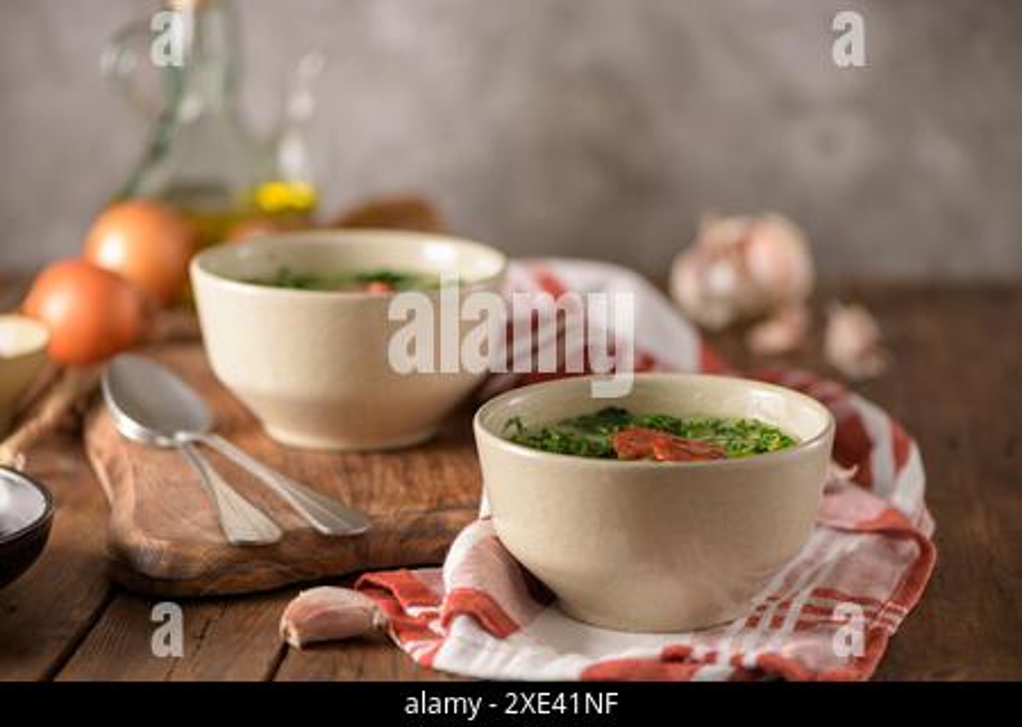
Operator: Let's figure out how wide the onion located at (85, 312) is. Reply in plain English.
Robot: Looks like 0.058 meters.
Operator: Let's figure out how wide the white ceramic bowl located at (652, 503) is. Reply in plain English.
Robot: I'd say 0.120 meters.
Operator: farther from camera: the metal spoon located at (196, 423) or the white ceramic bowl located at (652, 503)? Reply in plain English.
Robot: The metal spoon lies farther out.
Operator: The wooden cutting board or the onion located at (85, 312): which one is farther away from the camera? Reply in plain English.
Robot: The onion is deeper.
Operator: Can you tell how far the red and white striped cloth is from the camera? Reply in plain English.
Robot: Roughly 0.912 meters from the viewpoint.
